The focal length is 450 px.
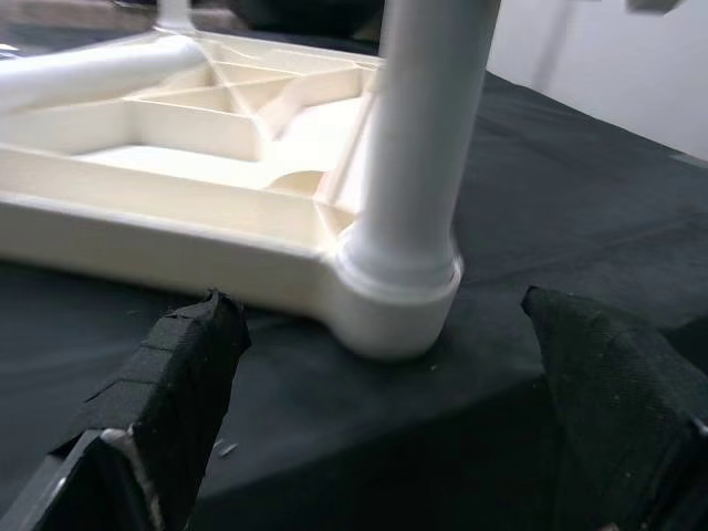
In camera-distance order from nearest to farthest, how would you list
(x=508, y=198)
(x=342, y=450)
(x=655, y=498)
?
(x=655, y=498) → (x=342, y=450) → (x=508, y=198)

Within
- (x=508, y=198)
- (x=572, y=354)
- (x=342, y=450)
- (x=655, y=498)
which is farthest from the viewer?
(x=508, y=198)

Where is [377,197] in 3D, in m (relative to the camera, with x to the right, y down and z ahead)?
(0.006, -0.025, 0.164)

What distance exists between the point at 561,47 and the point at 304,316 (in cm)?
70.9

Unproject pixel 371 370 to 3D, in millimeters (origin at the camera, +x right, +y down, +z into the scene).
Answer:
(4, 41, 180)

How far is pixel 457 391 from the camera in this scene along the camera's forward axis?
176 mm

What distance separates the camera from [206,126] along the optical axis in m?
0.311

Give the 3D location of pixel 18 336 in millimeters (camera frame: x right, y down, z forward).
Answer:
(-133, 27, 175)

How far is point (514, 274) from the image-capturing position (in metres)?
0.250

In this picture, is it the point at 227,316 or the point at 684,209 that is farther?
the point at 684,209

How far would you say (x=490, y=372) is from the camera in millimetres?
186

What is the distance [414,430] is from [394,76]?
120mm

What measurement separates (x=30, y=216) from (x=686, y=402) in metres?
0.221

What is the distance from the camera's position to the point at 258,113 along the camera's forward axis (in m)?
0.348

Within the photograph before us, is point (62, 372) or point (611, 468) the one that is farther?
point (62, 372)

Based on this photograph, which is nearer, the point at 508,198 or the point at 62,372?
the point at 62,372

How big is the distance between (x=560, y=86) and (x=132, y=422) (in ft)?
2.626

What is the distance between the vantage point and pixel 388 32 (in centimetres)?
14.0

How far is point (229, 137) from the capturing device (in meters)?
0.315

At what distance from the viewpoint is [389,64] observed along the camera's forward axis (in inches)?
5.59

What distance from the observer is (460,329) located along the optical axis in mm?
205

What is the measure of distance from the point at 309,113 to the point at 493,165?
0.167 meters
